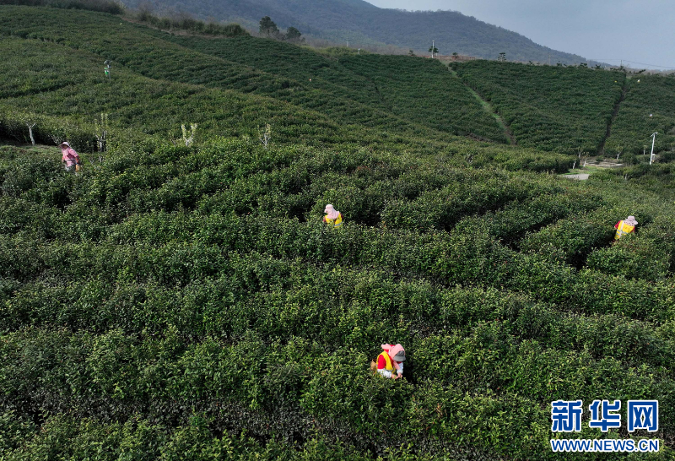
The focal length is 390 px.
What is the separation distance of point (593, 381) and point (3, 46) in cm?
4611

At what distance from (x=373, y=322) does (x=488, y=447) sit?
277cm

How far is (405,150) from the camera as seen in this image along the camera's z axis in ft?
75.9

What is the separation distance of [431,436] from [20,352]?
7.12 metres

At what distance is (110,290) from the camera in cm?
830

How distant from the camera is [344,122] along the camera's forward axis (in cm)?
2994

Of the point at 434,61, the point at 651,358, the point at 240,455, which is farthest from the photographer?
the point at 434,61

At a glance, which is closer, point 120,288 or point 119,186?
point 120,288

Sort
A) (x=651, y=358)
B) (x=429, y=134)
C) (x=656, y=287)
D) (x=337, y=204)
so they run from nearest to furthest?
(x=651, y=358)
(x=656, y=287)
(x=337, y=204)
(x=429, y=134)

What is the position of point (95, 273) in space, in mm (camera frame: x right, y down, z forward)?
(-5649, 1016, 9023)

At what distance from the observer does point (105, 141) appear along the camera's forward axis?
16.1m

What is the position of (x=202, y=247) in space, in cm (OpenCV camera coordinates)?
(-332, 43, 952)

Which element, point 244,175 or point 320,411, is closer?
point 320,411

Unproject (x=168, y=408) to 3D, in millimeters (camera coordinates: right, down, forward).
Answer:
(-2819, 2959, 6434)

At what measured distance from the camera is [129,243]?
10.1 m

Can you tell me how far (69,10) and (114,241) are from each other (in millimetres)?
56247

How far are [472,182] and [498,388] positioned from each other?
337 inches

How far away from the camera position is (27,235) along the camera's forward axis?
33.7 ft

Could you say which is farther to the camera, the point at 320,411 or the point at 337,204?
the point at 337,204

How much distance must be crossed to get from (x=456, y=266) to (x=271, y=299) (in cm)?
456

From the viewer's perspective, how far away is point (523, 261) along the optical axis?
951 centimetres

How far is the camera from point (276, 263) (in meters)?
9.09

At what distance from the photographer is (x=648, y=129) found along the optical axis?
117 ft
